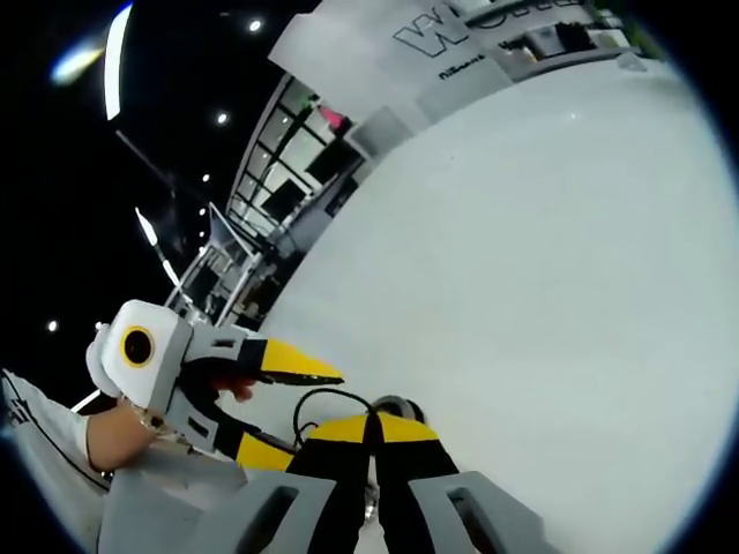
Relative to the camera, the spot at pixel (x=337, y=127) sits at a depth of 1.953 meters.
Measured point to point, the spot at pixel (x=407, y=319) and the spot at pixel (x=247, y=165) are 4.746 meters apart.
The spot at pixel (x=557, y=186) lies at a distance from the spot at pixel (x=561, y=314) of about 0.142 meters.
Between the spot at pixel (x=431, y=423) and the spot at pixel (x=561, y=314), the nearer to the camera turns out to be the spot at pixel (x=561, y=314).
In the comparison between the spot at pixel (x=407, y=319) and the spot at pixel (x=487, y=187), the closer to the camera is the spot at pixel (x=407, y=319).
The picture puts the spot at pixel (x=247, y=165) at a depth of 3.600 meters.
